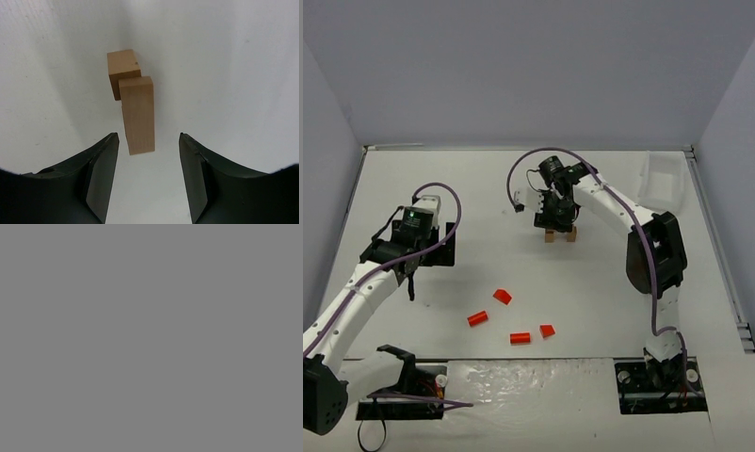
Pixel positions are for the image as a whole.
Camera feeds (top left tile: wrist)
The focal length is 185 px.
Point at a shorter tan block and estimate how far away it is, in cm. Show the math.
Position in the image: (124, 70)
Edges: (109, 77), (140, 70)
Apparent span = √((140 − 109)² + (77 − 70)²) = 32 px
True span ≈ 2.4 cm
Distance = focal length × true span / apparent span = 185 × 2.4 / 32 = 13.9 cm
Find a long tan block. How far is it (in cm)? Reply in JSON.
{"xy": [138, 114], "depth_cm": 14.5}
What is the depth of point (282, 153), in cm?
35.1
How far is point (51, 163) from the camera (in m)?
0.24
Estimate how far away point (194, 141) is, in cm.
11.9
